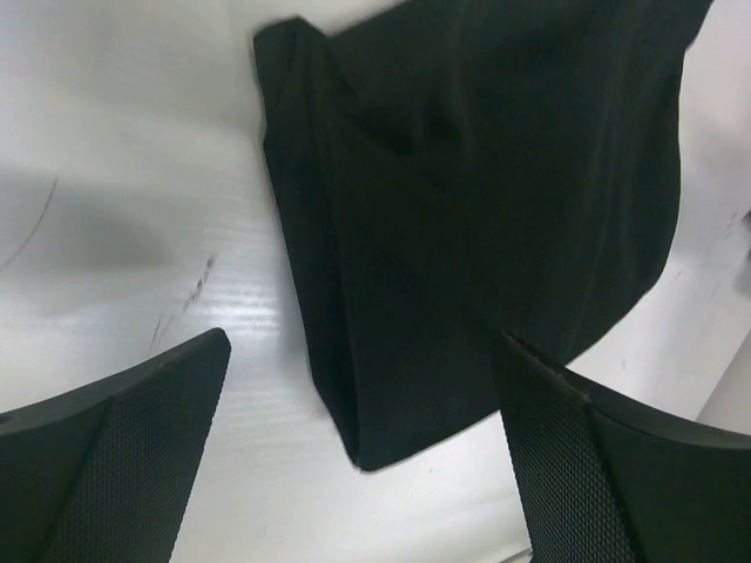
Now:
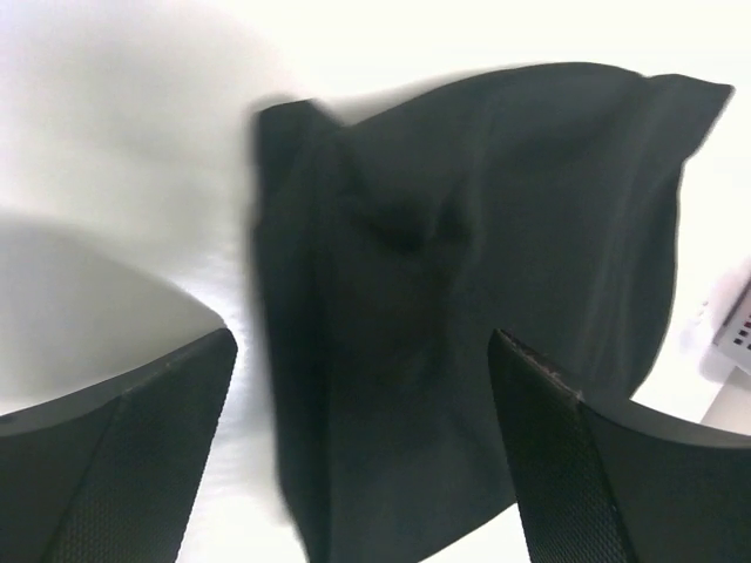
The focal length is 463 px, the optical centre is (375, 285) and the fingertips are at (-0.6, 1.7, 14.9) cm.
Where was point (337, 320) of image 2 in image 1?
[344, 222]
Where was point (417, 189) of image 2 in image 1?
[399, 94]
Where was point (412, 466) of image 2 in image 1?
[425, 355]
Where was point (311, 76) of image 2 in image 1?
out of view
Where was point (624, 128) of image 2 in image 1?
[601, 28]
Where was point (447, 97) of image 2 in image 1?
[422, 4]
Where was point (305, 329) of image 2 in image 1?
[318, 232]
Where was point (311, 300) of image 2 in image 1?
[319, 206]
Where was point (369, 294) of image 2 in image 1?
[369, 197]
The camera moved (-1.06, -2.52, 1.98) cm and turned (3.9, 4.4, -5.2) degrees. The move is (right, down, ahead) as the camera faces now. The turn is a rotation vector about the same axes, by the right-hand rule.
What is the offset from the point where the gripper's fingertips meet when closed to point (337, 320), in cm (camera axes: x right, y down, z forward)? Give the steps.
In image 1: (344, 222)
Lens distortion: small
Corrected for the turn = (344, 222) rotated by (-3.9, -4.4, 5.2) degrees = (313, 249)
Shift in y = 249 − 320 = -71 px
Pixels from centre = 249 − 285 = -36 px
Depth = (focal length × move down − pixels from centre × move ahead) ÷ shift = (463 × (-2.52) − (-36) × 1.98) ÷ (-71) = (-1166.76 − (-71.28)) ÷ (-71) = -1095.48 ÷ (-71) = 15.4 cm
Right of the camera = (x − centre x) × depth ÷ focal length = (337 − 375) × 15.4 ÷ 463 = -1.3 cm
Down from the camera = (y − centre y) × depth ÷ focal length = (320 − 285) × 15.4 ÷ 463 = 1.2 cm
Offset = (right, down, depth) − fingertips = (-1.3, 1.2, 15.4) − (-0.6, 1.7, 14.9) = (-0.7, -0.5, 0.5) cm
Between the fingers? maybe
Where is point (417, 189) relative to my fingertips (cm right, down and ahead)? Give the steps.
In image 1: (399, 94)
Lens distortion: small
Corrected for the turn = (399, 94) rotated by (-3.9, -4.4, 5.2) degrees = (379, 132)
Shift in y = 132 − 189 = -57 px
Pixels from centre = 132 − 285 = -153 px
Depth = (focal length × move down − pixels from centre × move ahead) ÷ shift = (463 × (-2.52) − (-153) × 1.98) ÷ (-57) = (-1166.76 − (-302.94)) ÷ (-57) = -863.82 ÷ (-57) = 15.2 cm
Right of the camera = (x − centre x) × depth ÷ focal length = (417 − 375) × 15.2 ÷ 463 = 1.4 cm
Down from the camera = (y − centre y) × depth ÷ focal length = (189 − 285) × 15.2 ÷ 463 = -3.2 cm
Offset = (right, down, depth) − fingertips = (1.4, -3.2, 15.2) − (-0.6, 1.7, 14.9) = (2.0, -4.9, 0.3) cm
Between the fingers? no
